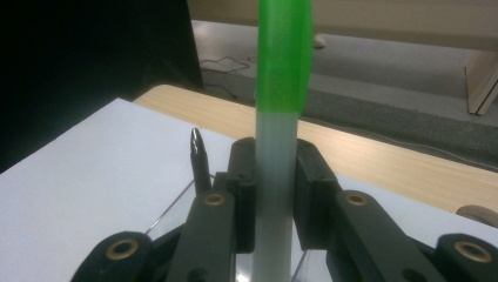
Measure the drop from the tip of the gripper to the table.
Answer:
The tips are 0.159 m up.
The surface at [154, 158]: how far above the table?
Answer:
It's 0.000 m up.
